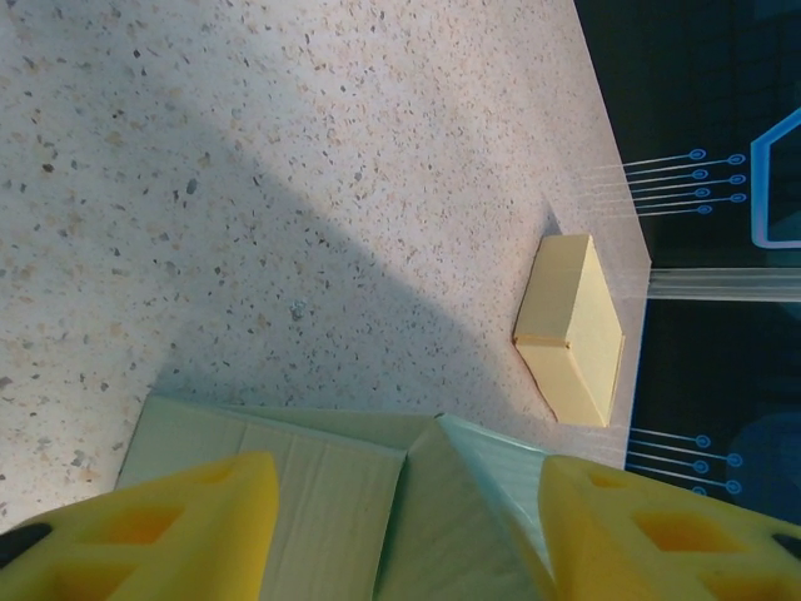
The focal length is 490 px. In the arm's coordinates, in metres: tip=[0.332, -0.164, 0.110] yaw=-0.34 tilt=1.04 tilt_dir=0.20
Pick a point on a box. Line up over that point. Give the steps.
Box: at (313, 482)
Going straight down, the gripper lands at: (158, 411)
Error right in the picture ~ 0.008 m
Error up in the picture ~ -0.012 m
Picture right, in the arm's axes = (cos(yaw), sin(yaw)) = (cos(-0.34), sin(-0.34)) = (0.943, -0.333)
Picture up, in the arm's axes = (-sin(yaw), cos(yaw)) = (0.333, 0.943)
Move = error right * picture right + error up * picture up = 0.008 * (0.943, -0.333) + (-0.012) * (0.333, 0.943) = (0.004, -0.014) m
New position = tip + move = (0.332, -0.164) + (0.004, -0.014) = (0.336, -0.178) m
Length of the move = sqrt(0.004**2 + (-0.014)**2) = 0.015 m
Lined up already (within 0.02 m)? 0.015 < 0.02, so yes
